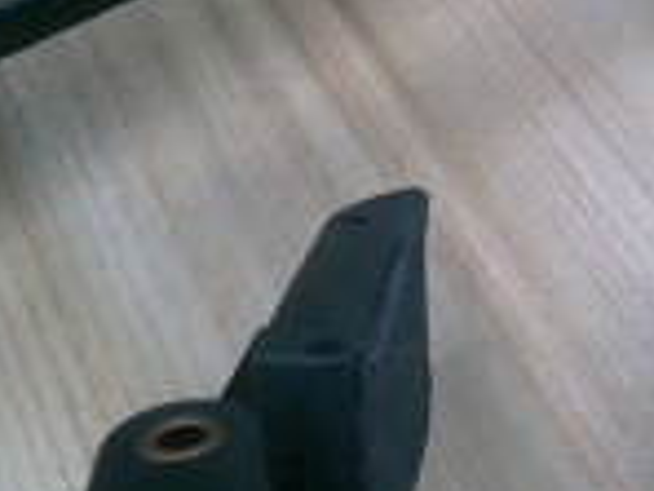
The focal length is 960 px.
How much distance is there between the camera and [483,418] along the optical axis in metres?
0.108

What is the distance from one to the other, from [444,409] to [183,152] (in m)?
0.051

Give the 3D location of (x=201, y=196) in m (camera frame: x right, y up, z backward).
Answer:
(-0.015, 0.006, -0.131)

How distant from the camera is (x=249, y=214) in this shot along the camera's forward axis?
0.420 ft

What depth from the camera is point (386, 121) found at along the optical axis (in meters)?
0.131

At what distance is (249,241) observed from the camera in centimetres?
12.6

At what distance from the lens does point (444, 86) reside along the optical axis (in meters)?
0.132

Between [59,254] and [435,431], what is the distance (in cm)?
5.4

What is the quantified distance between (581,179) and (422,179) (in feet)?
0.068

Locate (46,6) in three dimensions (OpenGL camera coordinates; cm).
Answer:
(-2.9, 2.6, -11.1)

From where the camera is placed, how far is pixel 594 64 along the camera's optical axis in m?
0.129

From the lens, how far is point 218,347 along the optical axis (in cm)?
11.9

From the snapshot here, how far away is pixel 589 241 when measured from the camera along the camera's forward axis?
11.6 centimetres

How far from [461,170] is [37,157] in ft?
0.188

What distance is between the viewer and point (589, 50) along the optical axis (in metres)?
0.130

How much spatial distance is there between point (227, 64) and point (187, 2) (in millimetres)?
15

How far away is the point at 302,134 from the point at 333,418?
70 millimetres

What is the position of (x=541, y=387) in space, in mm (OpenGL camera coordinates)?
(24, -16, -108)
